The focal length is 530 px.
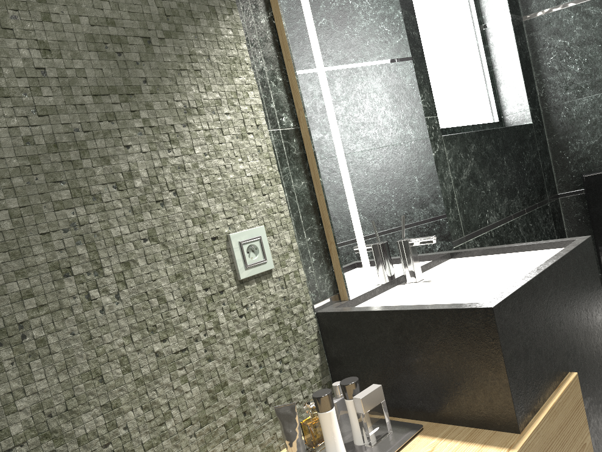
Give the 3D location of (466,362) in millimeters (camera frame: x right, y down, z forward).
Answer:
(419, 347, 1306)

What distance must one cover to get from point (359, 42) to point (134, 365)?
4.30 ft

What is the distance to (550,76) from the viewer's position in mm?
3082

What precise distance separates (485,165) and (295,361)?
1.51 meters

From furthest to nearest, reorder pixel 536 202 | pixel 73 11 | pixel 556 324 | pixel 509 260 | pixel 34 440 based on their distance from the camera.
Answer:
pixel 536 202 → pixel 509 260 → pixel 556 324 → pixel 73 11 → pixel 34 440

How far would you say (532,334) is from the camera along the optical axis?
4.42ft

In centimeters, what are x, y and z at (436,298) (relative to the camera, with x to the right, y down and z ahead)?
(48, 26, 184)

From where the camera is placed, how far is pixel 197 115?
4.87ft

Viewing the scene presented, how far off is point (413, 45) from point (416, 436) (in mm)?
1596

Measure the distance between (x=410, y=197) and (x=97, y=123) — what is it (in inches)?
44.9

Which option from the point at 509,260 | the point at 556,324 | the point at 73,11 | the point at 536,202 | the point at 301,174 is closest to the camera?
the point at 73,11

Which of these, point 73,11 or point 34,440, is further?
point 73,11

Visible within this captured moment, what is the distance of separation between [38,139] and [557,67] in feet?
9.54

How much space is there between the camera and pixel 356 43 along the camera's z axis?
1.90 m

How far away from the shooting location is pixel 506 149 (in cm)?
273

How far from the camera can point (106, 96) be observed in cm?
133

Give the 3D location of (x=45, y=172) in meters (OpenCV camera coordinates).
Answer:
(-0.53, -0.11, 1.22)

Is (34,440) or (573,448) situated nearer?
(34,440)

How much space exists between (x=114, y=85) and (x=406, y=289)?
1064mm

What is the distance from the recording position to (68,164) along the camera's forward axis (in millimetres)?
1251

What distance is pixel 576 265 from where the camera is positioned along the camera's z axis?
5.33 feet

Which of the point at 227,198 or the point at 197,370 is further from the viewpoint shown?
the point at 227,198

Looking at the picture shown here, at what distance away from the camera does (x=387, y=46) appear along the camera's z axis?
6.66 ft
